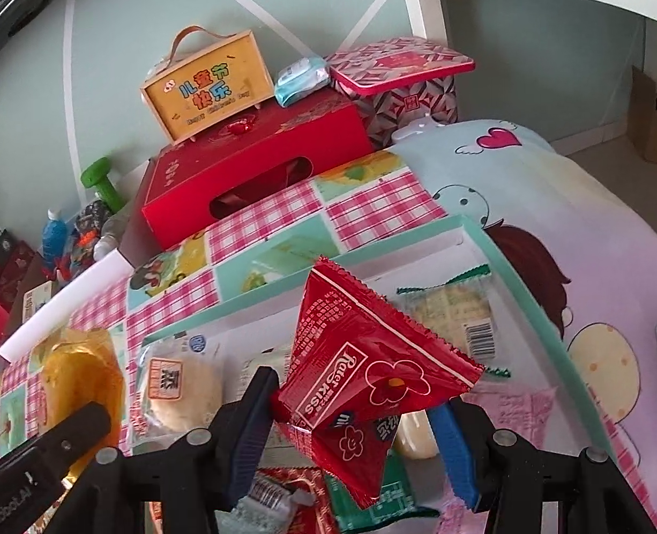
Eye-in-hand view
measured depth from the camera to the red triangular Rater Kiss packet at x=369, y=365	9.3 centimeters
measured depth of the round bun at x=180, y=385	19.7 centimeters
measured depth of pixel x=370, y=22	54.2 centimeters
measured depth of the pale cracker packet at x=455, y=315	19.0 centimeters
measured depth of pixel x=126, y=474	6.0 centimeters
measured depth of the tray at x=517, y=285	18.4 centimeters
